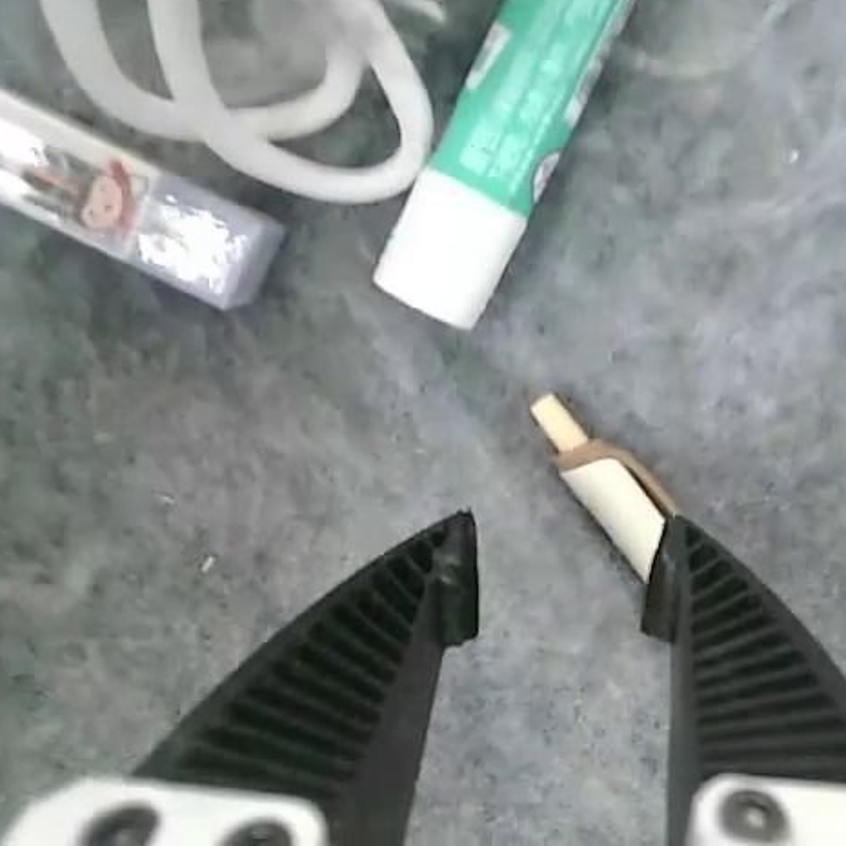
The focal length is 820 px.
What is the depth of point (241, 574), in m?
0.160
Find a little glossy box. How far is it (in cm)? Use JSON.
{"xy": [113, 191], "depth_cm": 13.9}
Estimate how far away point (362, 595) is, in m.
0.108
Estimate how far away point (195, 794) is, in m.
0.075
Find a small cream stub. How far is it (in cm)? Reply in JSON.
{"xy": [601, 481], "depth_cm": 15.4}
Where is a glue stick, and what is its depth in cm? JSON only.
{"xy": [503, 137], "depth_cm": 13.4}
